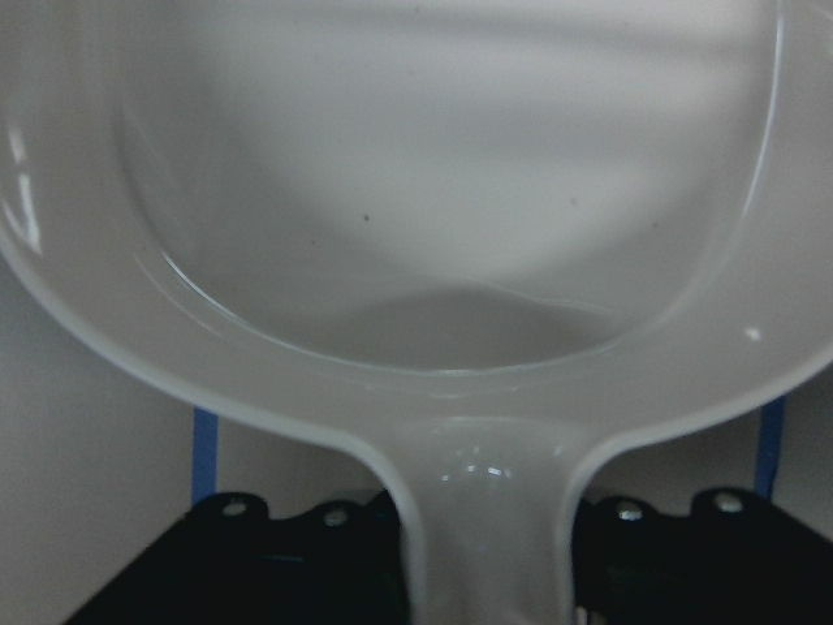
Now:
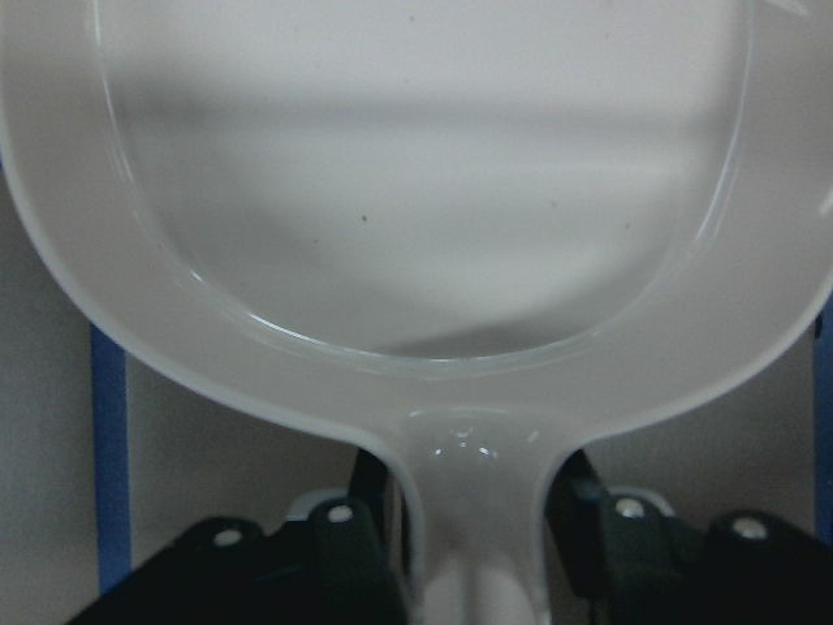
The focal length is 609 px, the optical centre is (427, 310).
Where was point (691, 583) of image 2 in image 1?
on the gripper
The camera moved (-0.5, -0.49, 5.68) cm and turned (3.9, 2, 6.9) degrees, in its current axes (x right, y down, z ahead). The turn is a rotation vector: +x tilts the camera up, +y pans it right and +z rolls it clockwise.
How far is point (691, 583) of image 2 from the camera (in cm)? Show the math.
Same point in image 1: it moves with the camera, so can't triangulate
Depth by eye ≈ 9.2 cm
